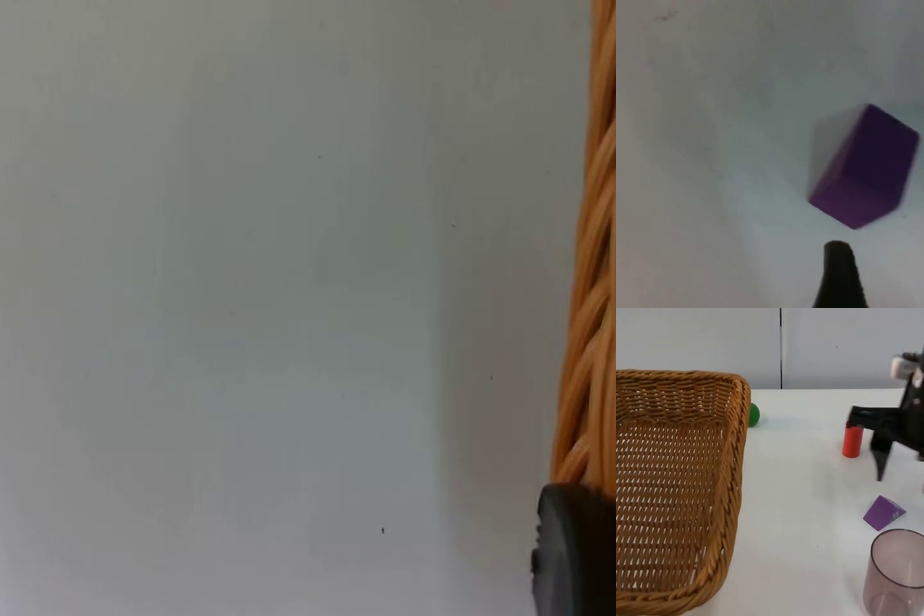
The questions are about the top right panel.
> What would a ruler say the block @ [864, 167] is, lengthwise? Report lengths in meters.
Approx. 0.057 m
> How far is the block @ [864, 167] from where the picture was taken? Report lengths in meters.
Approx. 0.168 m
